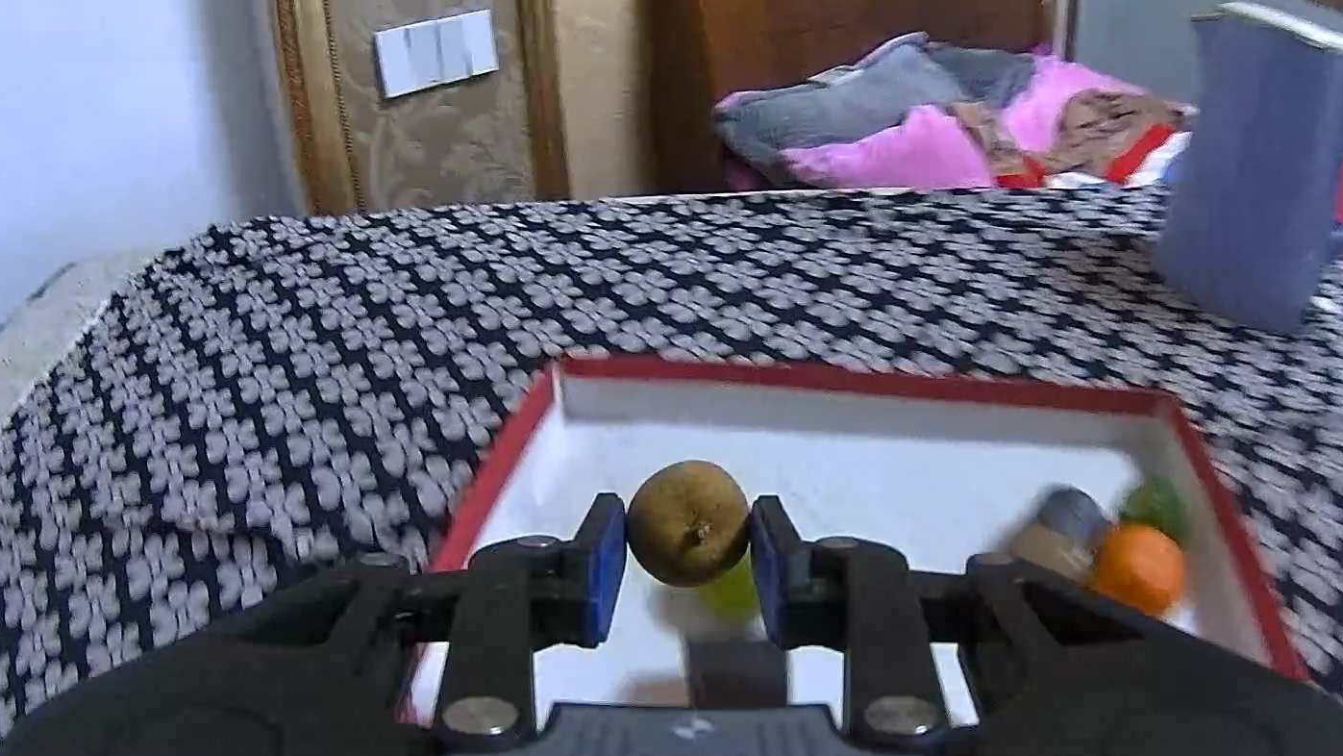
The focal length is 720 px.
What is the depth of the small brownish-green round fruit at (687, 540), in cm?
14.4
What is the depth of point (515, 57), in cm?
96.4
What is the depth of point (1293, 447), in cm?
30.3
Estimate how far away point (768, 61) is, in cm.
122.7
